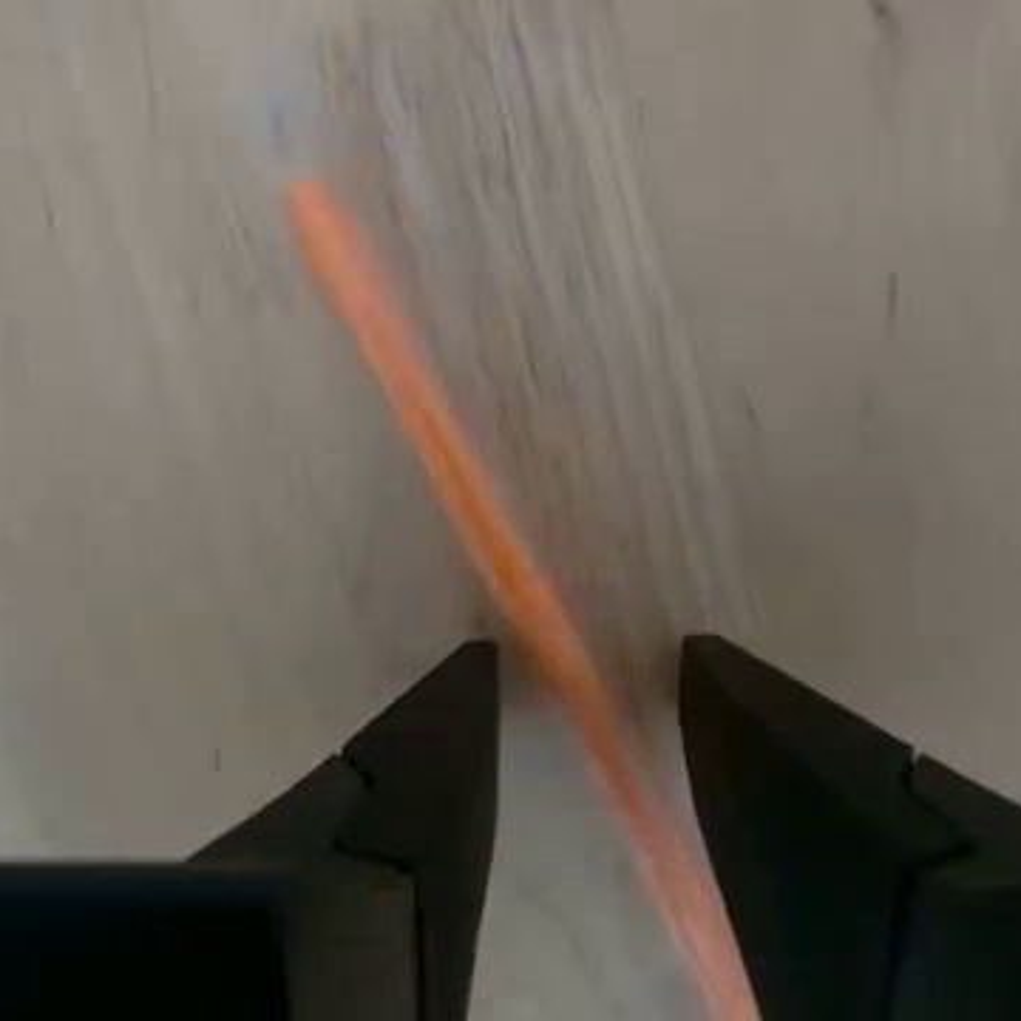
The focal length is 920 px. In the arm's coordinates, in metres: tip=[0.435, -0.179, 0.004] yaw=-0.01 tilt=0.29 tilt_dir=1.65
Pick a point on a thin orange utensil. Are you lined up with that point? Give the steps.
Thin orange utensil: at (441, 469)
Spot straight below the gripper: (583, 669)
Gap right in the image ~ -0.016 m
Gap up in the image ~ 0.024 m
Image right, in the arm's axes = (cos(yaw), sin(yaw)) = (cos(-0.01), sin(-0.01)) = (1.000, -0.010)
Image up, in the arm's axes = (-sin(yaw), cos(yaw)) = (0.010, 1.000)
Move = gap right * image right + gap up * image up = -0.016 * (1.000, -0.010) + 0.024 * (0.010, 1.000) = (-0.016, 0.024) m
New position = tip + move = (0.435, -0.179) + (-0.016, 0.024) = (0.419, -0.155) m
Length of the move = sqrt((-0.016)**2 + 0.024**2) = 0.029 m
Lined up (within 0.02 m)? 0.029 >= 0.02, so no
